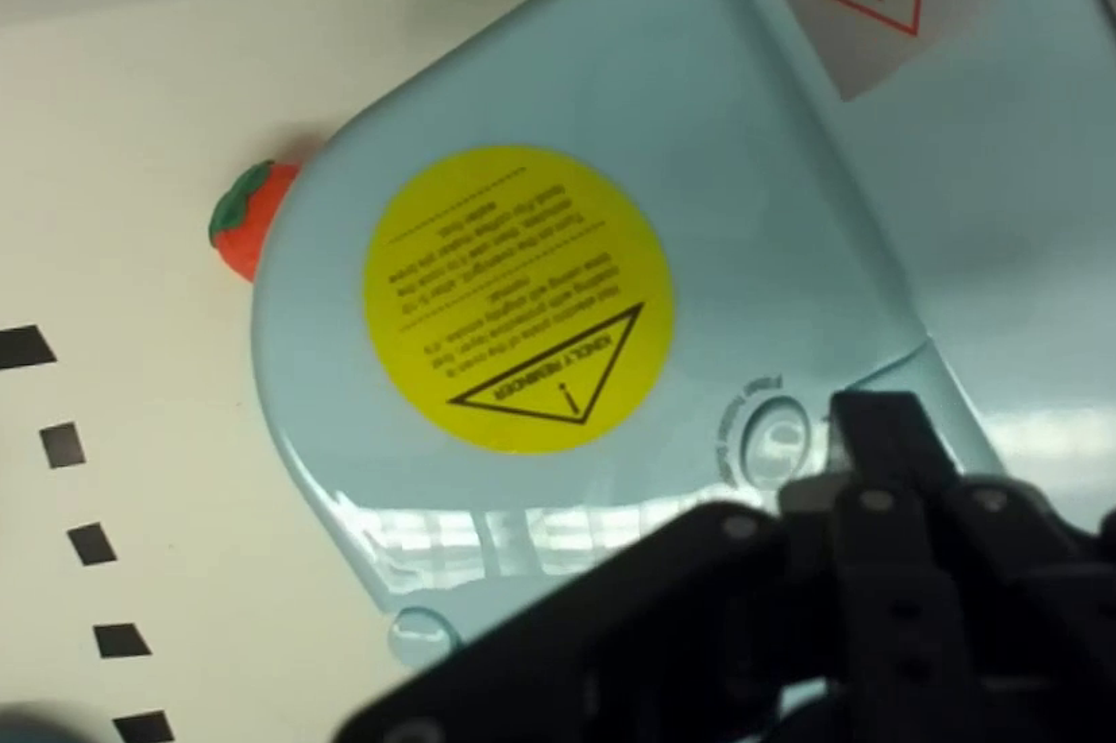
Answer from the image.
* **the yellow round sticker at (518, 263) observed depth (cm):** 20.0
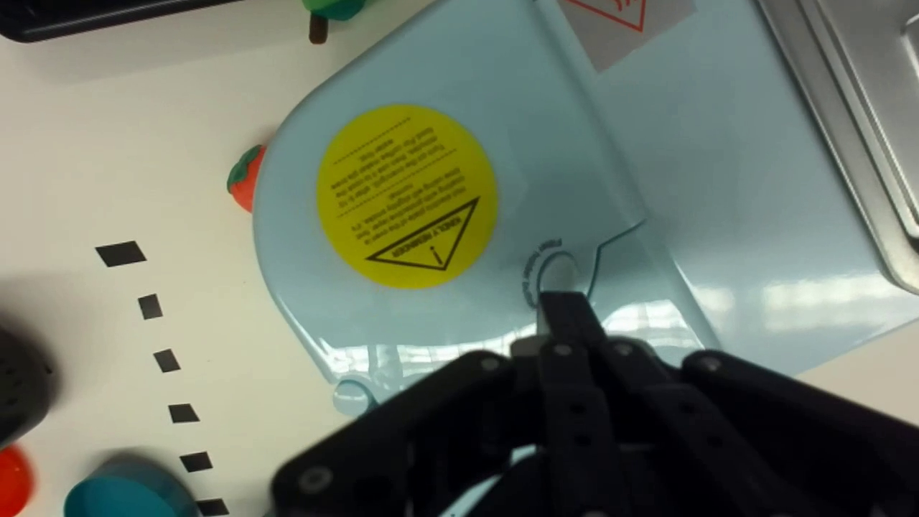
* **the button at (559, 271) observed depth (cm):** 18.4
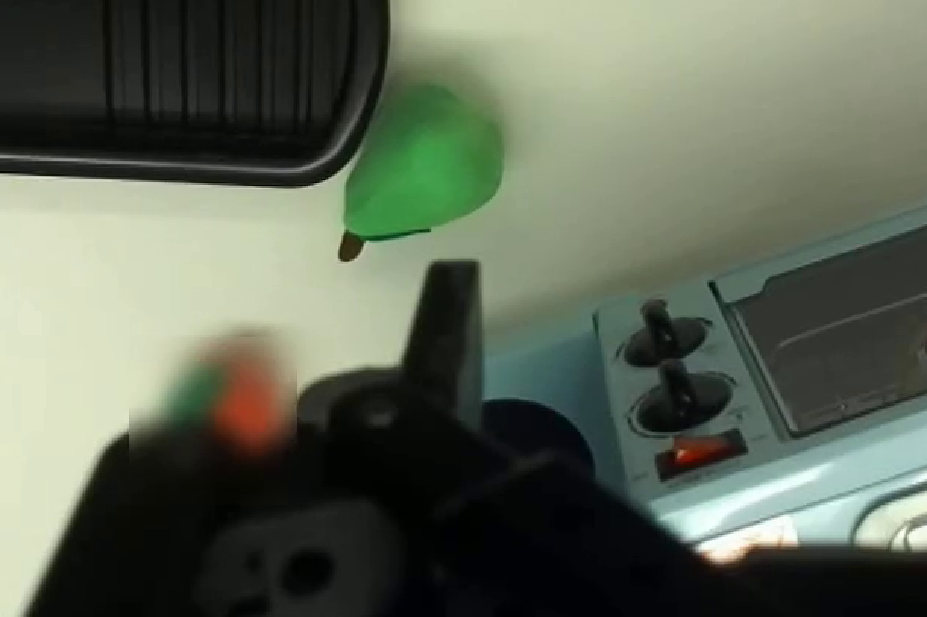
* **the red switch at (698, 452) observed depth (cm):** 38.0
